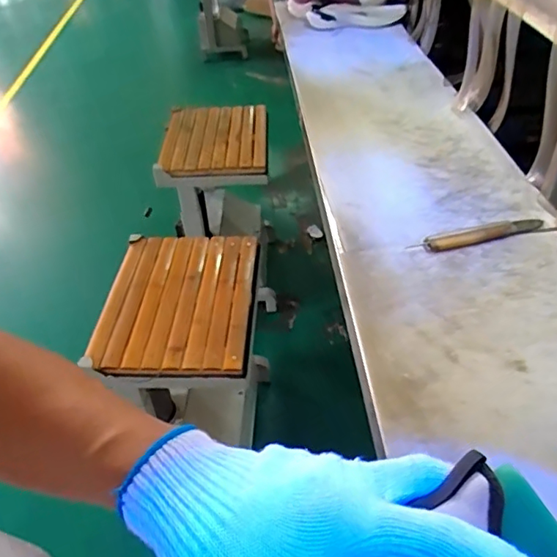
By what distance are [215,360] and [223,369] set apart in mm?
22

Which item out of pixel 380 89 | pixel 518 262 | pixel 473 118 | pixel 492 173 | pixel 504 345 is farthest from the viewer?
pixel 380 89

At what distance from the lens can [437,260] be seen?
694 millimetres

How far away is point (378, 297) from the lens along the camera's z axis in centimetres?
64.9

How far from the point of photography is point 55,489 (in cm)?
32.3

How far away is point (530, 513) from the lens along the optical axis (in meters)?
0.265

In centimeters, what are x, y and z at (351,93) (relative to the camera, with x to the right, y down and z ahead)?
(15.1, -38.3, 111.9)

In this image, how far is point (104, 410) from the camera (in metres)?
0.301

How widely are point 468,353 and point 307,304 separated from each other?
3.759ft

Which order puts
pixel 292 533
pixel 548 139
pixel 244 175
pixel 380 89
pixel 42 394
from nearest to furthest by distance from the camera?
pixel 292 533
pixel 42 394
pixel 548 139
pixel 380 89
pixel 244 175

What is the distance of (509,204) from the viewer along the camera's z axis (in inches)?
30.45

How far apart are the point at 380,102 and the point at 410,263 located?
1.608 feet

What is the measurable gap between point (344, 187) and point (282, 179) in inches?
58.05

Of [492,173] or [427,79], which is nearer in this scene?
[492,173]

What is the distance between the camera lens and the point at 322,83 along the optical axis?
1.162 metres

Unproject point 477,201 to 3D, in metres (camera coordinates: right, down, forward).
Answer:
(0.291, -0.113, 0.789)

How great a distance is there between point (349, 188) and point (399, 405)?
1.322 feet

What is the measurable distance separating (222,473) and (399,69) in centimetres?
111.0

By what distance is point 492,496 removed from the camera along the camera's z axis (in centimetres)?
25.7

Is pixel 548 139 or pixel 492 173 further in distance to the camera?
pixel 492 173

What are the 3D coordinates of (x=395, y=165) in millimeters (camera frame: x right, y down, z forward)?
(191, -185, 884)

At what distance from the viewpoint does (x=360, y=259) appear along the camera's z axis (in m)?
0.706

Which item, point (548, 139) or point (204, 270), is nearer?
point (548, 139)
